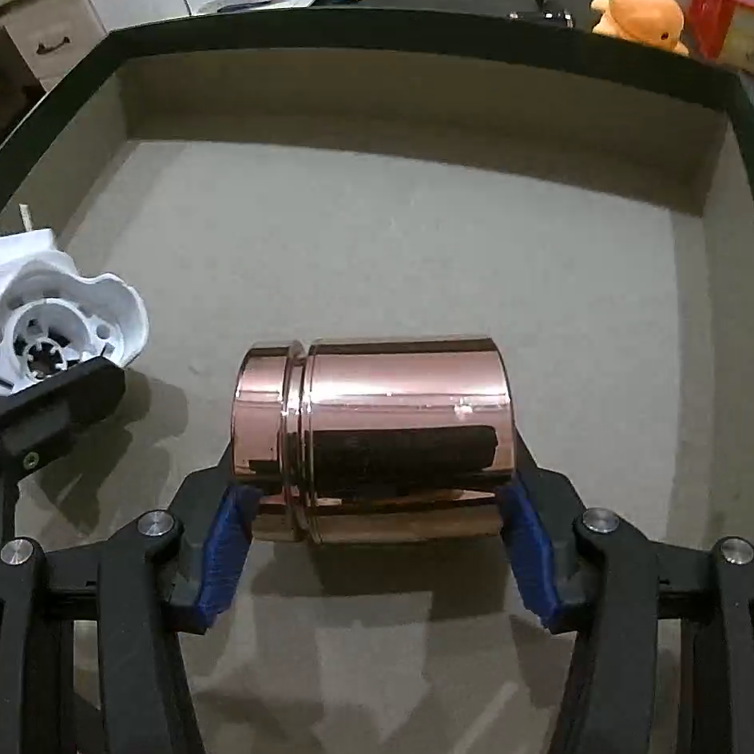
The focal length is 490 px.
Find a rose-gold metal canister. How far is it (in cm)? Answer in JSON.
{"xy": [359, 441], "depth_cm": 8.0}
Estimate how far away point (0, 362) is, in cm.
10.1
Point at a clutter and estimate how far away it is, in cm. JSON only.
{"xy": [638, 12], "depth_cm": 62.5}
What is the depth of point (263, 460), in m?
0.080
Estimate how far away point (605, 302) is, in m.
0.144
